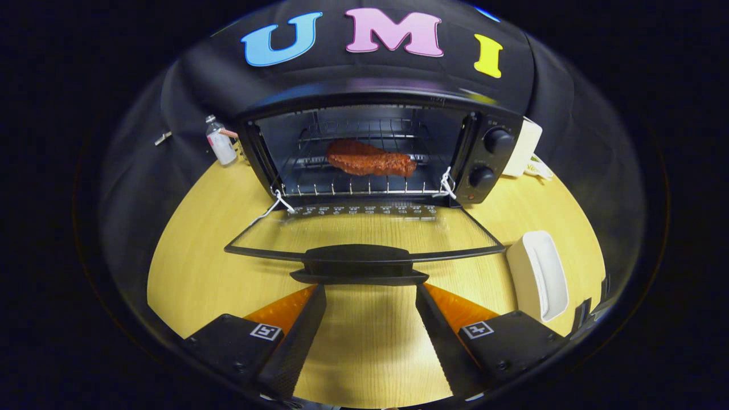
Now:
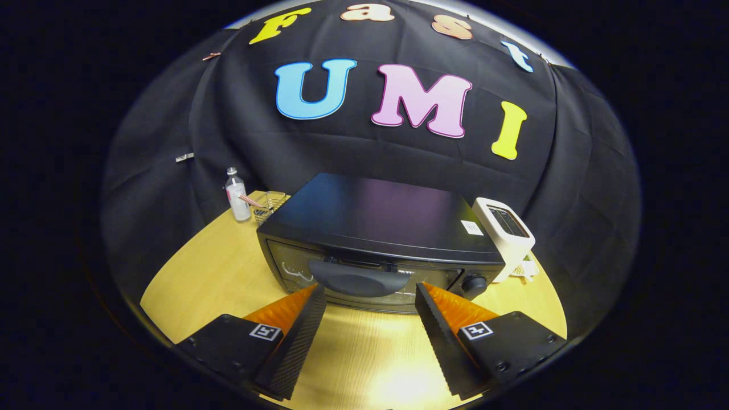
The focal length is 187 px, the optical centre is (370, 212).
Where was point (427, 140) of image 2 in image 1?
[407, 61]
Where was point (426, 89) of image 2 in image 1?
[396, 22]
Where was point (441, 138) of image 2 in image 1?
[421, 58]
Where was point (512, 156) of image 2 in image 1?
[497, 74]
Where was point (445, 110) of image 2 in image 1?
[419, 37]
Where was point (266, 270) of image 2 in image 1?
[259, 192]
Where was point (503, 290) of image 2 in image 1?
[524, 187]
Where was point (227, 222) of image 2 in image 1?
[214, 172]
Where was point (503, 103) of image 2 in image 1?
[476, 35]
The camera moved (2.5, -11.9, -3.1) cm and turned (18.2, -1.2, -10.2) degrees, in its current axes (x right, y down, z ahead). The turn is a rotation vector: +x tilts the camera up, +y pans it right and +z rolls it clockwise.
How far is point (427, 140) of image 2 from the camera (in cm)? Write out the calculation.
Match in image 1: (407, 61)
Lens distortion: too large to triangulate
Depth ~ 63.9 cm
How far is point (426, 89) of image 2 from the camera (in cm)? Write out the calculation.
Match in image 1: (396, 22)
Lens distortion: too large to triangulate
Depth ~ 52.9 cm
